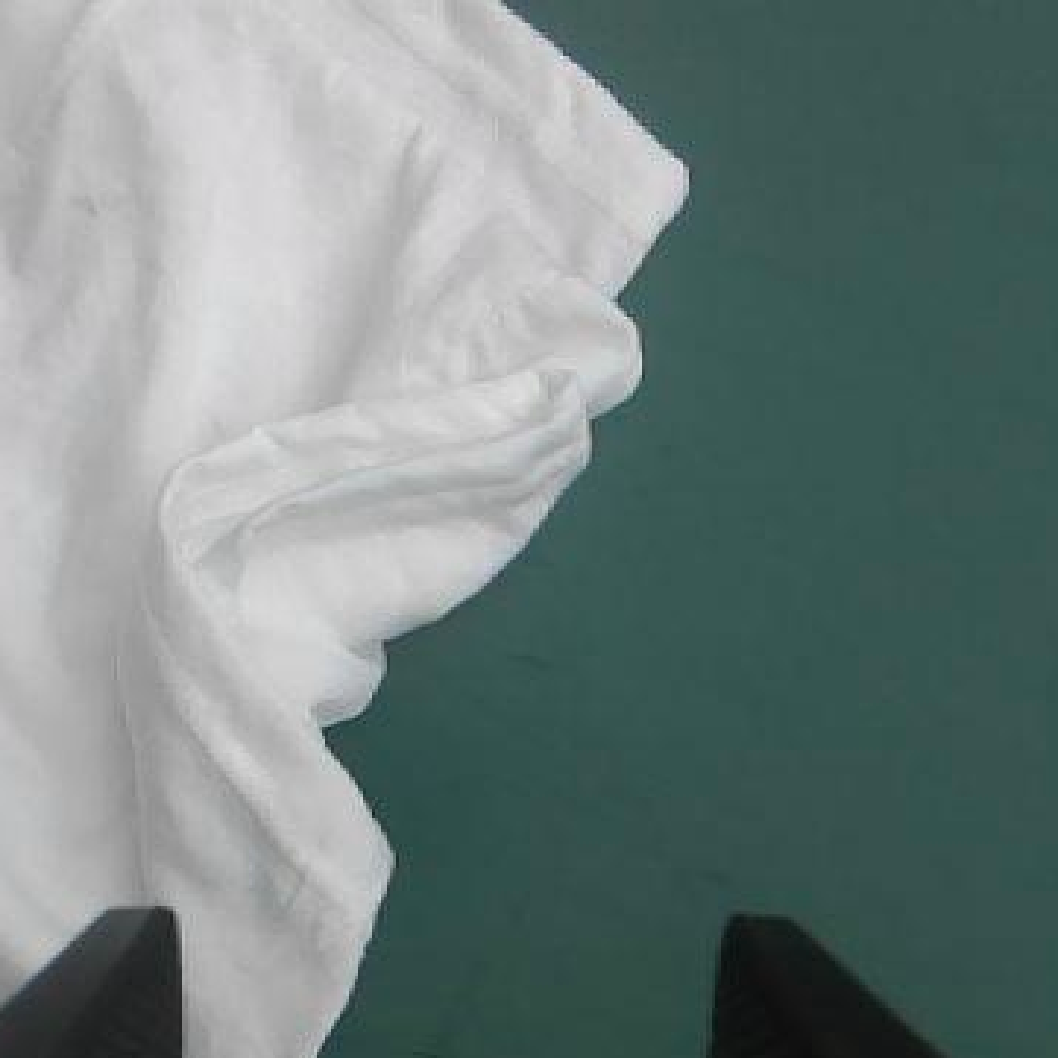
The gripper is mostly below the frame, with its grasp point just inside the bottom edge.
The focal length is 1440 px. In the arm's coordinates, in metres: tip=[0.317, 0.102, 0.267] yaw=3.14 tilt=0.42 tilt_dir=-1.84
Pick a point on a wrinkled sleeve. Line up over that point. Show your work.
Wrinkled sleeve: pixel (411, 473)
Where the gripper would land: (344, 838)
Offset right in the picture ≈ 0.010 m
Offset up in the picture ≈ 0.068 m
Picture right, in the arm's axes = (cos(yaw), sin(yaw)) = (cos(3.14), sin(3.14)) = (-1.000, 0.002)
Picture up, in the arm's axes = (-sin(yaw), cos(yaw)) = (-0.002, -1.000)
Move = offset right × picture right + offset up × picture up = 0.010 × (-1.000, 0.002) + 0.068 × (-0.002, -1.000) = (-0.010, -0.068) m
New position = tip + move = (0.317, 0.102) + (-0.010, -0.068) = (0.307, 0.034) m
Distance to move = √((-0.010)² + (-0.068)²) = 0.069 m
Lined up to begin with (within 0.02 m)? 0.069 ≥ 0.02, so no
